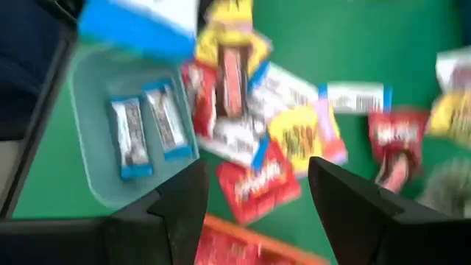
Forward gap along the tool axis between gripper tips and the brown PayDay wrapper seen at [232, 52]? About 7.6 in
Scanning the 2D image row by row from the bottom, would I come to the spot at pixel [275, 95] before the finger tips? No
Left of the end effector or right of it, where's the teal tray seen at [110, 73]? Left
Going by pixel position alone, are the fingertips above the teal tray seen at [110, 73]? No
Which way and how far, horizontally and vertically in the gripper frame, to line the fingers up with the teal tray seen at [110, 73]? 5.8 in left / 0.9 in up
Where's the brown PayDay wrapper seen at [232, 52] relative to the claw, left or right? Left
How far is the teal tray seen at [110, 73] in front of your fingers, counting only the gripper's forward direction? About 6.9 in
